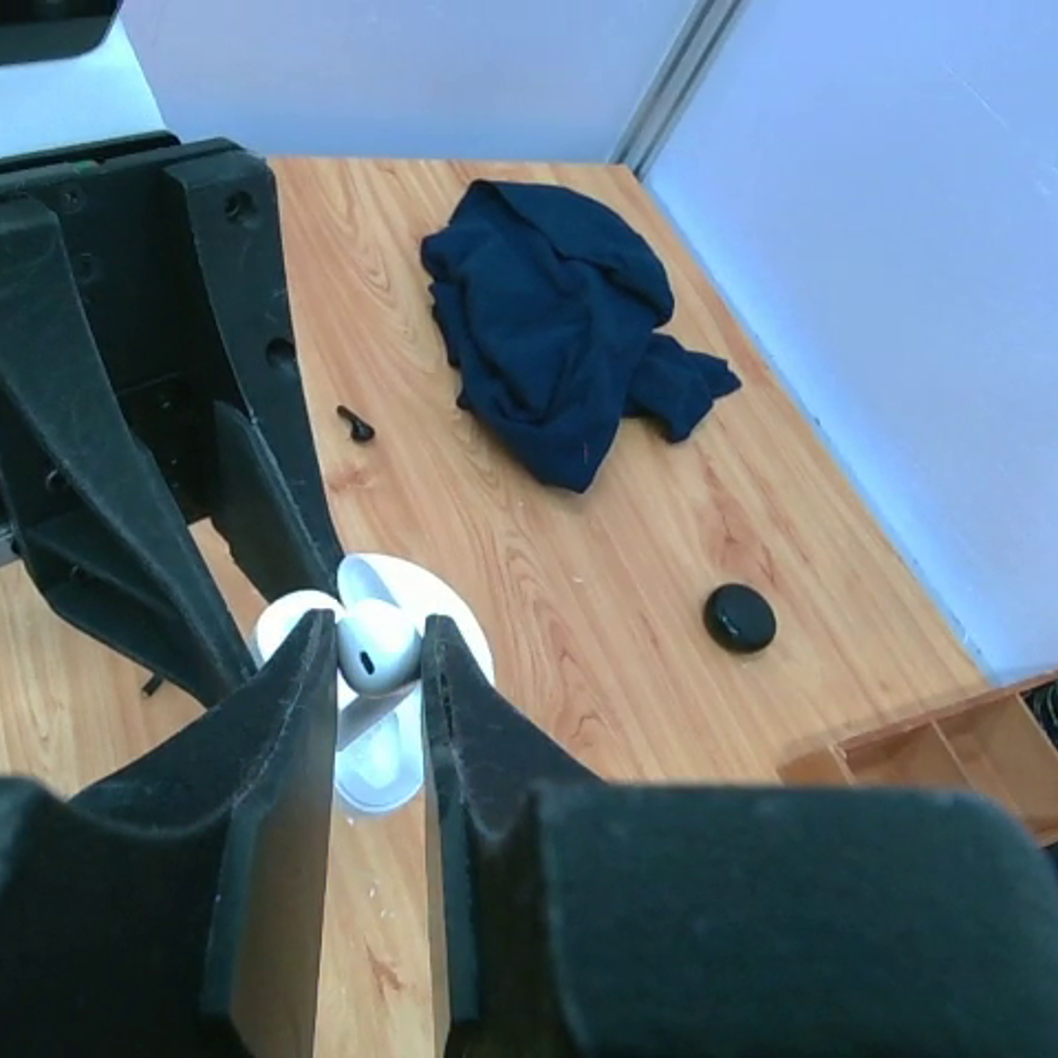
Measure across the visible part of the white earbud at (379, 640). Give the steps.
Physical size ≈ 1.5 cm
Endpoints: (379, 600), (379, 693)
Size in pixels = 693 - 600 = 93 px
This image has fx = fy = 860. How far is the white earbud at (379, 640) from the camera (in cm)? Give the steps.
Depth = focal length * physical size / size in pixels = 860 * 1.5 / 93 = 13.9 cm
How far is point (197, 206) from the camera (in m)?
0.17
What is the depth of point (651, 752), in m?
0.51
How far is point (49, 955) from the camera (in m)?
0.04
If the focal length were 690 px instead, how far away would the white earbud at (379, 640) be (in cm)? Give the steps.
Depth = focal length * physical size / size in pixels = 690 * 1.5 / 93 = 11.1 cm
